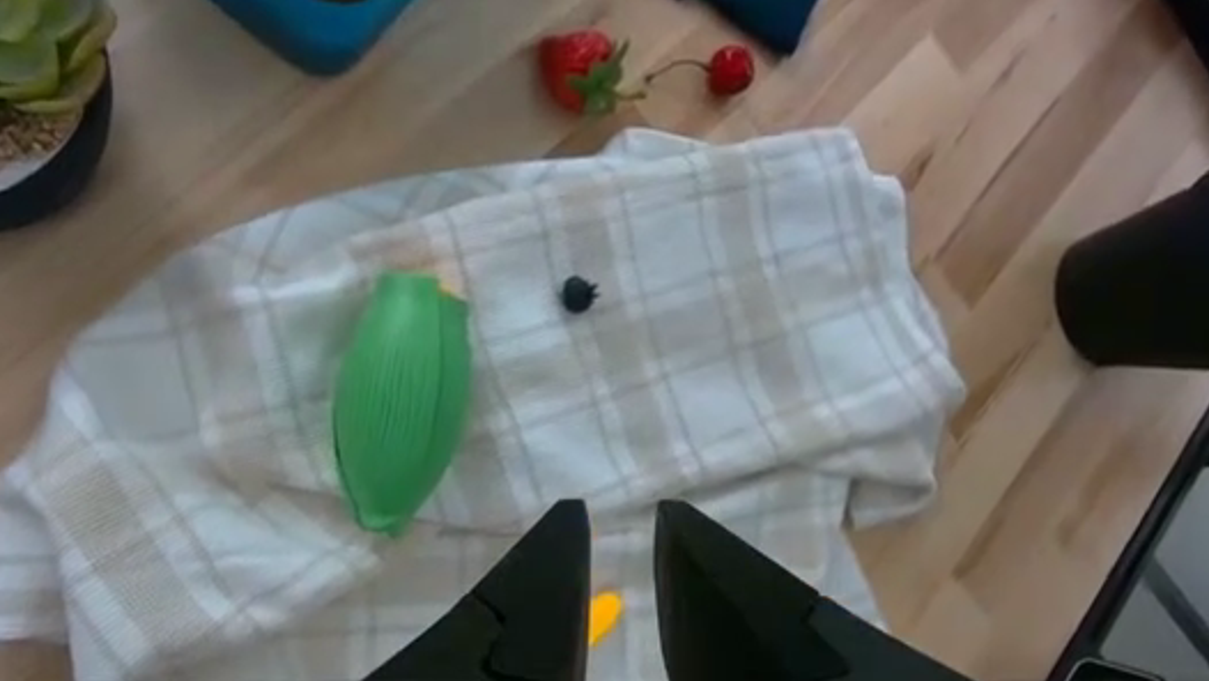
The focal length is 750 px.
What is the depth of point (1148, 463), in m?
0.471
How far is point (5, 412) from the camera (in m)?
0.255
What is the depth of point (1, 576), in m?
0.246
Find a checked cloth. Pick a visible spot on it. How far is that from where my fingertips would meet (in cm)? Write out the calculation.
Where the fingertips would meet: pixel (634, 539), depth ≈ 11.0 cm
Checked cloth: pixel (745, 360), depth ≈ 35.1 cm
Forward = object depth − fingertip depth = 35.1 − 11.0 = 24.1 cm
Right of the fingertips ≈ 7.5 cm
Down from the fingertips ≈ -4.2 cm
Total distance = √(forward² + right² + down²) = √(24.1² + 7.5² + (-4.2)²) = 25.6 cm
